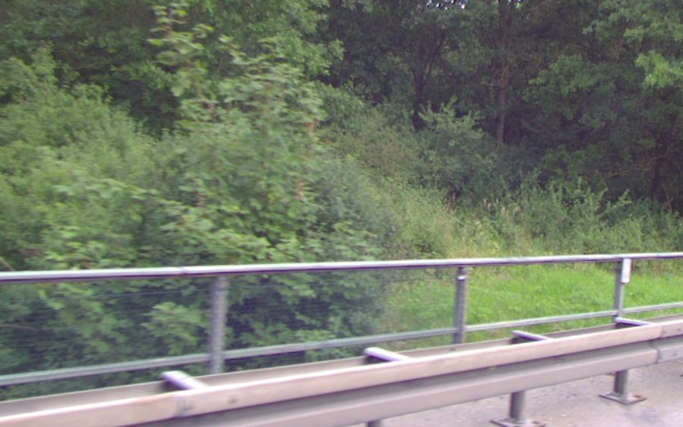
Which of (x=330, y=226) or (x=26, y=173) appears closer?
(x=330, y=226)

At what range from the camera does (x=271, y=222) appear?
8.55m

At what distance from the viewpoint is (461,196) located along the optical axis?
20734 mm

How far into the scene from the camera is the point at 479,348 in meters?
9.36

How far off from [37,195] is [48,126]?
4.24 metres

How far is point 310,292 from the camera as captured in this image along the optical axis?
8006mm

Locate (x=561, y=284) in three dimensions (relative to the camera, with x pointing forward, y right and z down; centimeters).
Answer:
(1227, 336, 105)

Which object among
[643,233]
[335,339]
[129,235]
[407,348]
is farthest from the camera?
[643,233]

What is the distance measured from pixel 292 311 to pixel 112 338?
6.63 feet

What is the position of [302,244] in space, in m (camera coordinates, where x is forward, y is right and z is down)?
(7.48, -0.35, 0.28)

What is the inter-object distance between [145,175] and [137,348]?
2345mm

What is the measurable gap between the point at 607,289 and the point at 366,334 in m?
4.80

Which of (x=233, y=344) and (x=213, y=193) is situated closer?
(x=213, y=193)

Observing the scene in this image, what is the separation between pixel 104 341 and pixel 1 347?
3667 millimetres

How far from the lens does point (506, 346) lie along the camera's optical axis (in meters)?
9.28

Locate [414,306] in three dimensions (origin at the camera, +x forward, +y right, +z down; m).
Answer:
(10.81, 0.98, 1.20)

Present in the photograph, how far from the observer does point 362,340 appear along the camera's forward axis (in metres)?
8.35

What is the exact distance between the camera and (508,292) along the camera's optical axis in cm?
1149

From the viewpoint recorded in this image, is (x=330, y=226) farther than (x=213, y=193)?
Yes

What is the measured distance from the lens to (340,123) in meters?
22.4

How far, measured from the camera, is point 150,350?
25.3 ft

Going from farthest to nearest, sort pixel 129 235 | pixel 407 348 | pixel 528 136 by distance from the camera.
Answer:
pixel 528 136 → pixel 407 348 → pixel 129 235

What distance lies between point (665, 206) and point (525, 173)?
4.16 metres
